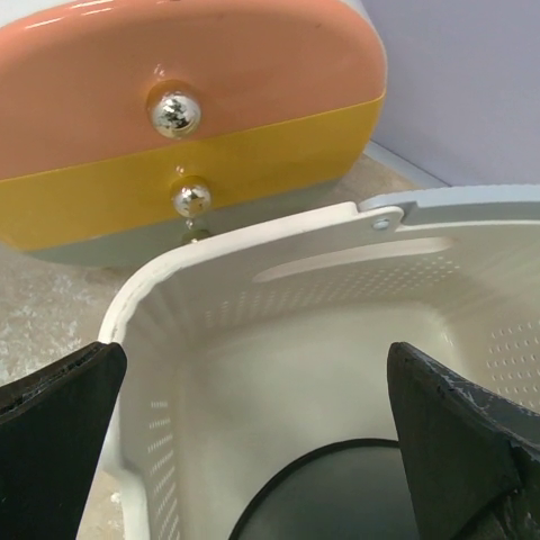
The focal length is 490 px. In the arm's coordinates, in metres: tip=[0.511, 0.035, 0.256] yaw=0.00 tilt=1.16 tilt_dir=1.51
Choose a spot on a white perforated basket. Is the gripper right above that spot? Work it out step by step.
White perforated basket: at (407, 269)
Where the gripper would land: (226, 402)
Error right in the image ≈ 0.109 m
Error up in the image ≈ 0.077 m
Image right, in the arm's axes = (cos(yaw), sin(yaw)) = (cos(0.00), sin(0.00)) = (1.000, 0.000)
Image up, in the arm's axes = (-sin(yaw), cos(yaw)) = (0.000, 1.000)
Move = error right × image right + error up × image up = 0.109 × (1.000, 0.000) + 0.077 × (0.000, 1.000) = (0.109, 0.077) m
Goal = tip + move = (0.511, 0.035) + (0.109, 0.077) = (0.620, 0.112) m
Length of the move = √(0.109² + 0.077²) = 0.133 m
Lined up (within 0.02 m)? 0.133 ≥ 0.02, so no
